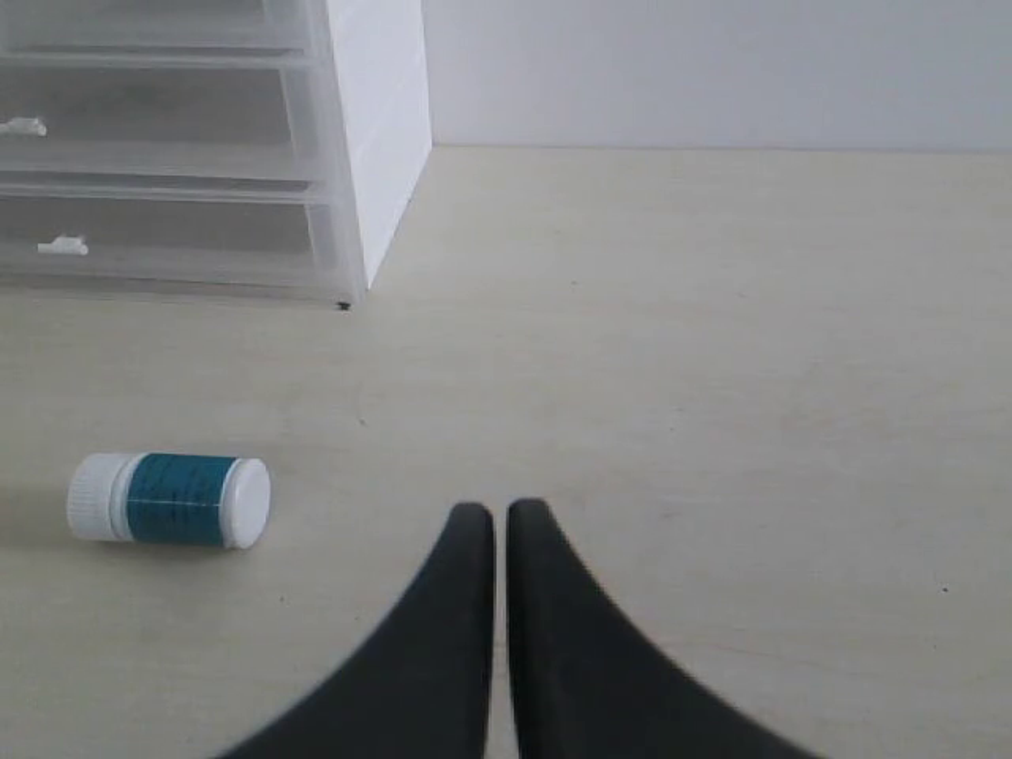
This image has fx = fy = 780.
**What's the distance to the small teal-blue plastic bottle near (168,502) from the camera position? Use centimeters.**
Looks like 31.0 cm.

**Let me know whether the small teal-blue plastic bottle near (168,502) exceeds 5.8 cm in width. Yes or no?**
No

